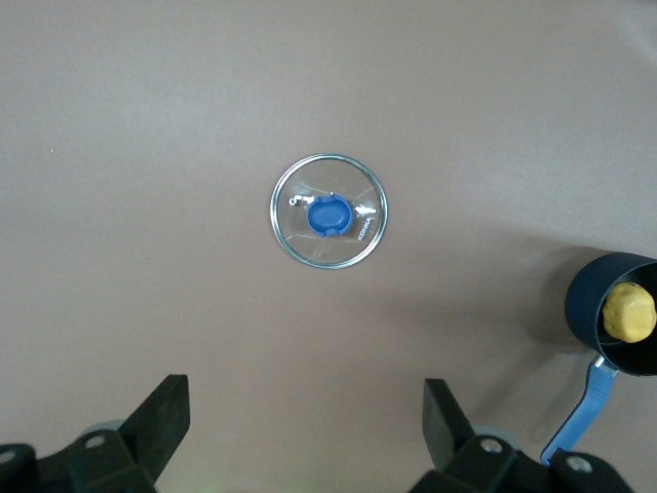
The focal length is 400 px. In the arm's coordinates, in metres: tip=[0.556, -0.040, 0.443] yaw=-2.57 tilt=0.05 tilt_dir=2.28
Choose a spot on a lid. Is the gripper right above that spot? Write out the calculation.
Lid: at (330, 205)
Where the gripper would land: (322, 251)
Gap right in the image ≈ 0.013 m
Gap up in the image ≈ 0.070 m
Image right, in the arm's axes = (cos(yaw), sin(yaw)) = (cos(-2.57), sin(-2.57)) = (-0.841, -0.541)
Image up, in the arm's axes = (-sin(yaw), cos(yaw)) = (0.541, -0.841)
Move = gap right × image right + gap up × image up = 0.013 × (-0.841, -0.541) + 0.070 × (0.541, -0.841) = (0.027, -0.066) m
Target = tip + move = (0.556, -0.040) + (0.027, -0.066) = (0.583, -0.106) m
Distance to move = √(0.027² + (-0.066)²) = 0.071 m
Lined up (within 0.02 m)? 0.071 ≥ 0.02, so no
